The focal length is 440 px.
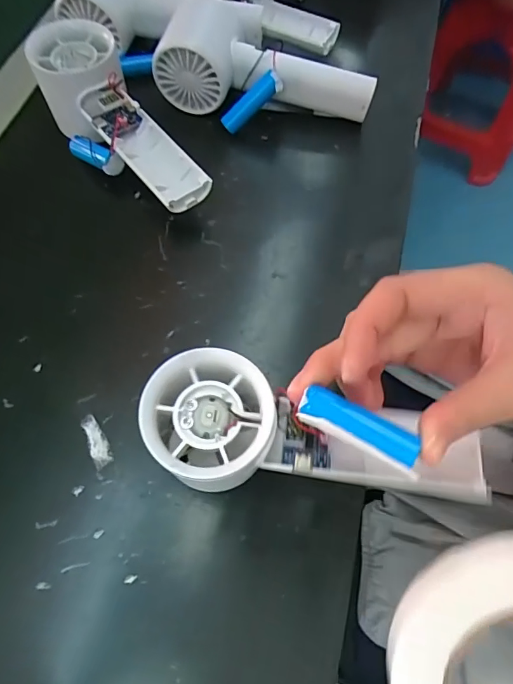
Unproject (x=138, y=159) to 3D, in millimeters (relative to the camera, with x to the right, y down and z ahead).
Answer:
(-78, -120, 291)

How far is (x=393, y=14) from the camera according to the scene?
44.1cm

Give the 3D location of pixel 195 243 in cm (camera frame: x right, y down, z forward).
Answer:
(-4.0, -6.5, 29.3)

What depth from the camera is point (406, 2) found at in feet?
1.430

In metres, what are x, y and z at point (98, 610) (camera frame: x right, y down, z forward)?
(-0.072, 0.123, 0.203)

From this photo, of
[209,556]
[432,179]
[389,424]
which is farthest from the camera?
[432,179]

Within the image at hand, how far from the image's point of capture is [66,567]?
0.210 meters

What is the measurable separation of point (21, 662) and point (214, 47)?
0.410 meters

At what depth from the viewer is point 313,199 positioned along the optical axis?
305mm

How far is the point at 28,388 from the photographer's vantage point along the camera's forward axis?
0.815 feet

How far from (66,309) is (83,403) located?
62mm

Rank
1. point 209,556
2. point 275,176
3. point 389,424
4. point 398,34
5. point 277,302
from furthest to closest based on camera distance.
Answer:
1. point 398,34
2. point 275,176
3. point 277,302
4. point 209,556
5. point 389,424

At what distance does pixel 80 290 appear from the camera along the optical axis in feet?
0.898

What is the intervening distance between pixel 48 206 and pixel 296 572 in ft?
0.905

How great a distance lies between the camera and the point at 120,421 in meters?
0.241

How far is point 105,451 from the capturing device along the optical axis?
23.3 centimetres

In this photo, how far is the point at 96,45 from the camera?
0.301m

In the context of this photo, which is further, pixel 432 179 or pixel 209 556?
pixel 432 179

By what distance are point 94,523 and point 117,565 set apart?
23 mm

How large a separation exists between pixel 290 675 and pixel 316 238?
0.236 metres

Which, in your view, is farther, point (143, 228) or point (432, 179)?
point (432, 179)

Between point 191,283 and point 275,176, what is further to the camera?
point 275,176

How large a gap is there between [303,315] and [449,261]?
1.618m
